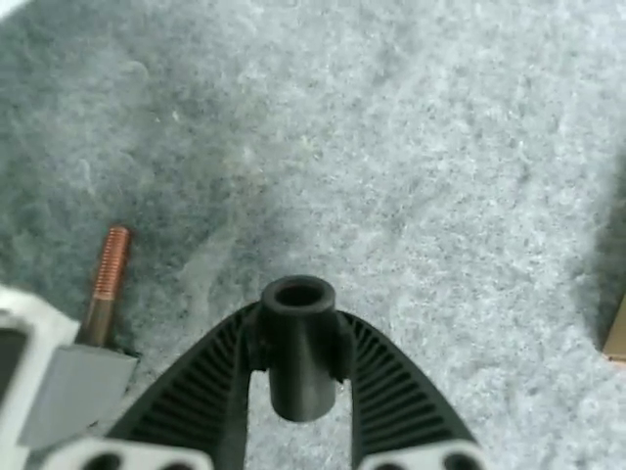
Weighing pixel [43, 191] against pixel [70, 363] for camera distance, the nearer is pixel [70, 363].
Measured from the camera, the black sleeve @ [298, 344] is 0.111 meters away.
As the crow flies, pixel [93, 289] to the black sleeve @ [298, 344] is 0.099 meters.
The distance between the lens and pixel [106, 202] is 0.179 meters.
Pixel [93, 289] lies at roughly 0.167 meters from the camera.
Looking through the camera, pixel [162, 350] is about 0.170 meters away.
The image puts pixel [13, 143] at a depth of 0.180 meters.
